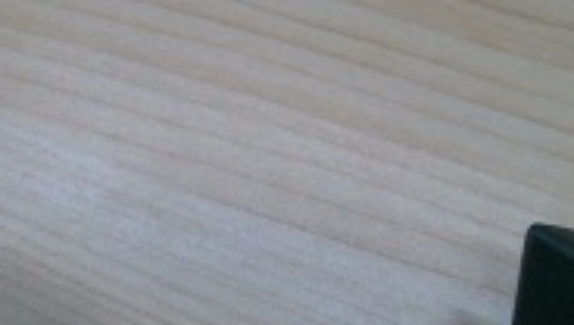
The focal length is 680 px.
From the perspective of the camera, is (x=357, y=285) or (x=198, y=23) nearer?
(x=357, y=285)

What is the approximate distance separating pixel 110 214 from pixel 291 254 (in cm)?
3.2

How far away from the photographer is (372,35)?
144mm

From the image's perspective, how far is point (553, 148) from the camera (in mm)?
134

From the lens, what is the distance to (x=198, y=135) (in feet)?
0.409

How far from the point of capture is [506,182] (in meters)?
0.128

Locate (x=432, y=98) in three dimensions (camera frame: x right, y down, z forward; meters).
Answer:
(0.027, -0.012, 0.137)

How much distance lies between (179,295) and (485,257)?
0.052 metres

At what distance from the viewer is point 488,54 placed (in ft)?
0.475

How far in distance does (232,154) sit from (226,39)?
0.092 ft

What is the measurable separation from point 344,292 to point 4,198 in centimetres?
6.0

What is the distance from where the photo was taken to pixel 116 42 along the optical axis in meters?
0.135

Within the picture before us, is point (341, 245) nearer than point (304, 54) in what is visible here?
Yes

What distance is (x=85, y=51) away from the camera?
0.132m

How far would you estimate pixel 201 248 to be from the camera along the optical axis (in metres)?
0.112

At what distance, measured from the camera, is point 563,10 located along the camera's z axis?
0.508 ft

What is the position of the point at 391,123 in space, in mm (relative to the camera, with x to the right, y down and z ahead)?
(19, -7, 132)

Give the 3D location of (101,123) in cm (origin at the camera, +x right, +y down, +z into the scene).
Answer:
(-3.5, -0.7, 12.3)

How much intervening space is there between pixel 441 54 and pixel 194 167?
0.057 metres

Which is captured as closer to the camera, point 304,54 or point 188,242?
point 188,242

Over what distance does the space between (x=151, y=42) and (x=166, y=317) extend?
58mm
